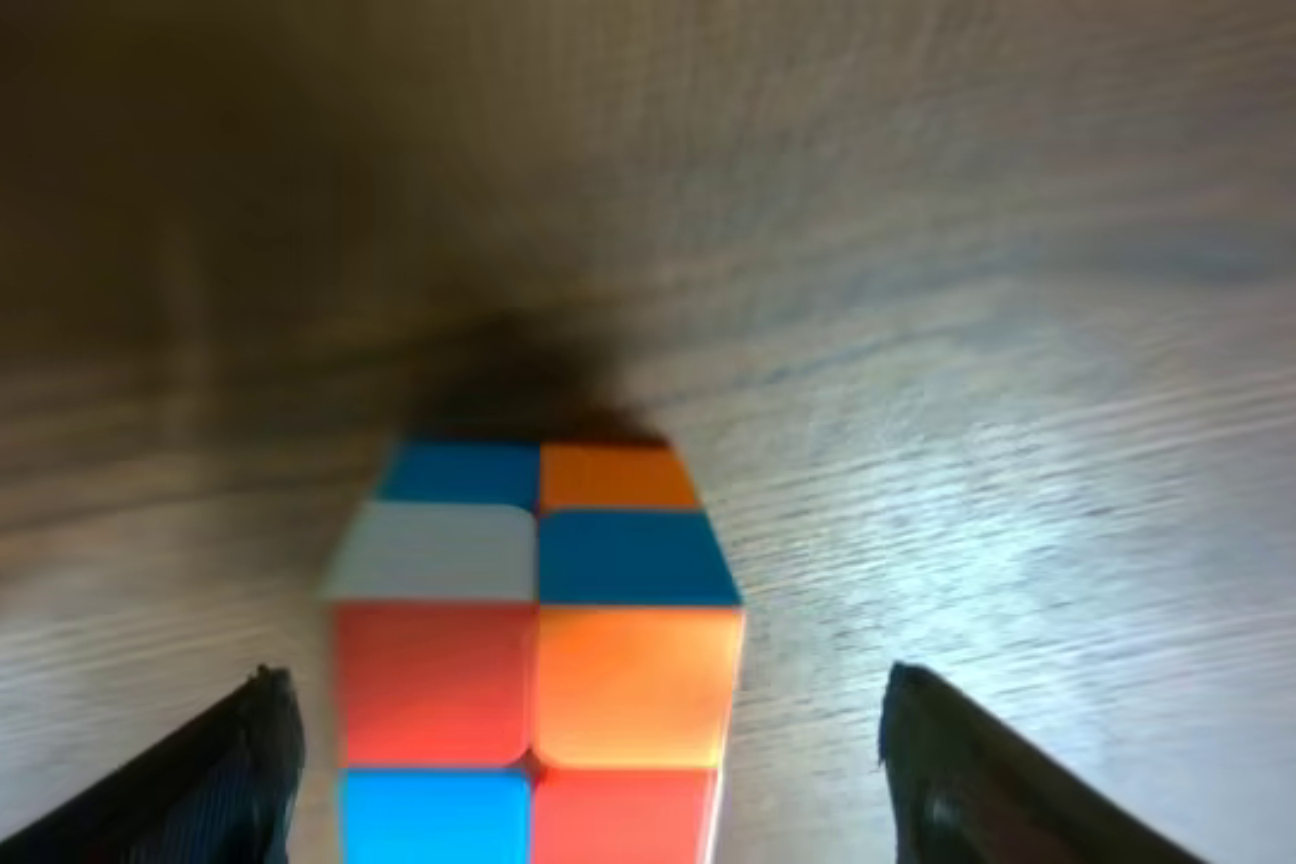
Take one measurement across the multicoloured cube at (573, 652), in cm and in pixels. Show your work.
Actual span ~ 4.7 cm
Edge pixels: (334, 652), (738, 652)
Apparent span = 738 - 334 = 404 px
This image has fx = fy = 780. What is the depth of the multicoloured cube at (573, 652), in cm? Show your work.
Distance from the camera = focal length * actual span / apparent span = 780 * 4.7 / 404 = 9.1 cm
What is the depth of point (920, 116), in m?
0.120
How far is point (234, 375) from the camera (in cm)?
13.0
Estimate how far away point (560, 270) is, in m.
0.126
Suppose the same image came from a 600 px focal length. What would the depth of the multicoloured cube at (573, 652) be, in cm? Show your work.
Distance from the camera = focal length * actual span / apparent span = 600 * 4.7 / 404 = 7.0 cm
